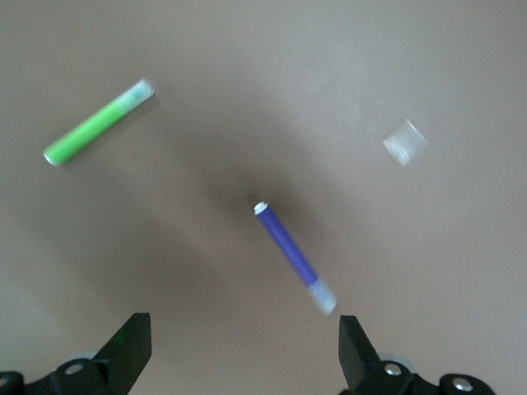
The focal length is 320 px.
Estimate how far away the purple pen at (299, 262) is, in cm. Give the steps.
Physical span ≈ 13.9 cm
Edges: (258, 203), (332, 310)
Span in pixels = √((332 − 258)² + (310 − 203)²) = 130 px
Depth = focal length × physical span / span in pixels = 320 × 13.9 / 130 = 34.2 cm
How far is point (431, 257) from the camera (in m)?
0.31
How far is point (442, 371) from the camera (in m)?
0.34
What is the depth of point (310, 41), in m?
0.27
